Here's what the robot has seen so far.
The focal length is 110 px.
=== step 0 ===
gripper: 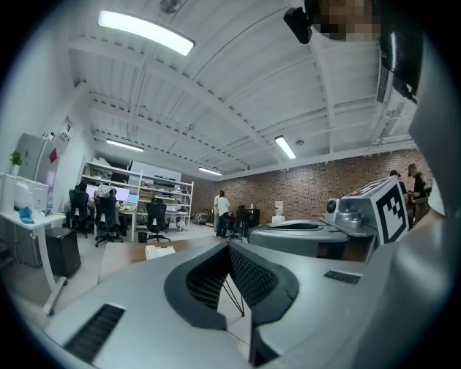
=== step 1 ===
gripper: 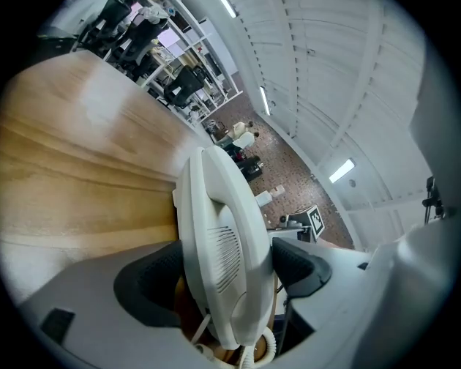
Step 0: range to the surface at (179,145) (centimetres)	333
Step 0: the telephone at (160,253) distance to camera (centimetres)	47
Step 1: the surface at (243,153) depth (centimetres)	407
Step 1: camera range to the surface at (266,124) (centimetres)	409
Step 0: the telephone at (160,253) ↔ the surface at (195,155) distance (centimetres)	397
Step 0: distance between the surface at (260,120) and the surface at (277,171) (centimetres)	207
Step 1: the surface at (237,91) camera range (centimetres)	281
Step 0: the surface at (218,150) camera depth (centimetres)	357
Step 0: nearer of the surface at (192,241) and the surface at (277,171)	surface at (192,241)
